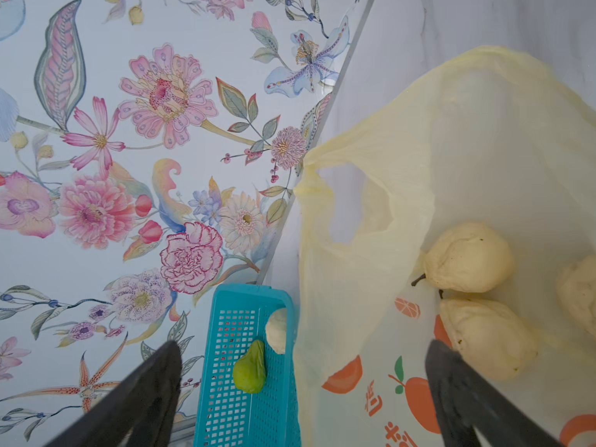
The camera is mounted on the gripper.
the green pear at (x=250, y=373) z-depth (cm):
49.6
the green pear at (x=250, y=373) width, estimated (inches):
2.4
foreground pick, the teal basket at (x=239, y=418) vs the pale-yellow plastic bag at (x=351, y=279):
pale-yellow plastic bag
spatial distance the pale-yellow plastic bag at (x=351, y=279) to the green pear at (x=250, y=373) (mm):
433
